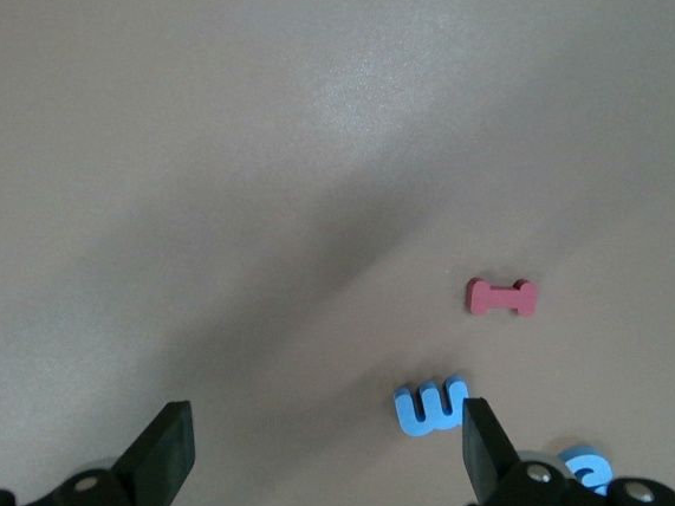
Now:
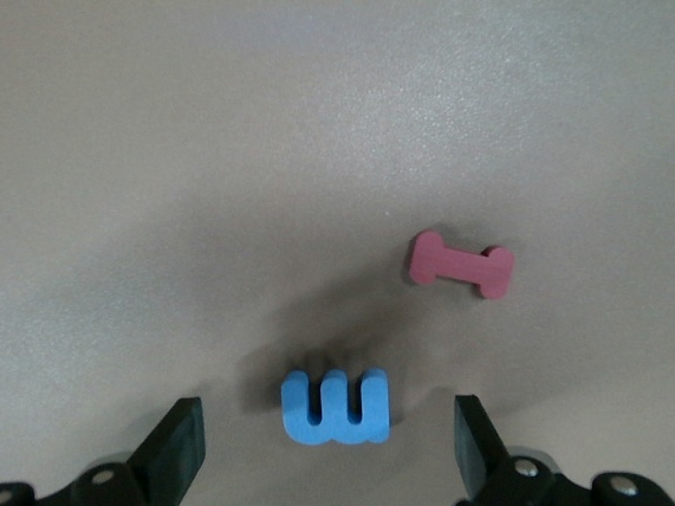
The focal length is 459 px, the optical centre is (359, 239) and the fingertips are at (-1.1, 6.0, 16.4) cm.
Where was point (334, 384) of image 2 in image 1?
[430, 391]
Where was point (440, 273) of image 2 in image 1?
[490, 307]
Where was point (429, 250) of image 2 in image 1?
[481, 293]
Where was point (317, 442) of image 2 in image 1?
[424, 433]
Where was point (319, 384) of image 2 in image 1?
[419, 393]
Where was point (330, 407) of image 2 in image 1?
[430, 407]
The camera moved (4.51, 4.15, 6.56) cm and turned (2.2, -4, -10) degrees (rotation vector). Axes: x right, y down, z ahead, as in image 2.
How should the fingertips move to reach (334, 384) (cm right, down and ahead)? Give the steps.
Match in image 1: (430, 391)
Lens distortion: small
With the camera's turn undone = (430, 391) rotated by (-2.2, 4, 10) degrees = (434, 426)
Disparity in x = 434 - 334 = 100 px
Pixels from centre = 434 - 359 = 75 px
Depth = (focal length * move right - pixels from centre * move ahead) / disparity = (459 * 4.51 - 75 * 6.56) / 100 = (2070.09 - 492) / 100 = 1578.09 / 100 = 15.8 cm
Right of the camera = (x - centre x) * depth / focal length = (334 - 359) * 15.8 / 459 = -0.9 cm
Down from the camera = (y - centre y) * depth / focal length = (384 - 239) * 15.8 / 459 = 5.0 cm
From the fingertips = (right, down, depth) - fingertips = (-0.9, 5.0, 15.8) - (-1.1, 6.0, 16.4) = (0.2, -1.0, -0.6) cm
Would closing now pinch that exact spot? maybe
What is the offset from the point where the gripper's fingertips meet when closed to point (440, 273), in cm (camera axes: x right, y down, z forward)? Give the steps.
Match in image 1: (490, 307)
Lens distortion: small
With the camera's turn undone = (490, 307) rotated by (-2.2, 4, 10) degrees = (510, 352)
Disparity in y = 352 - 273 = 79 px
Pixels from centre = 352 - 239 = 113 px
Depth = (focal length * move down - pixels from centre * move ahead) / disparity = (459 * 4.15 - 113 * 6.56) / 79 = (1904.85 - 741.28) / 79 = 1163.57 / 79 = 14.7 cm
Right of the camera = (x - centre x) * depth / focal length = (440 - 359) * 14.7 / 459 = 2.6 cm
Down from the camera = (y - centre y) * depth / focal length = (273 - 239) * 14.7 / 459 = 1.1 cm
From the fingertips = (right, down, depth) - fingertips = (2.6, 1.1, 14.7) - (-1.1, 6.0, 16.4) = (3.7, -4.9, -1.7) cm
Would closing now pinch that exact spot? no
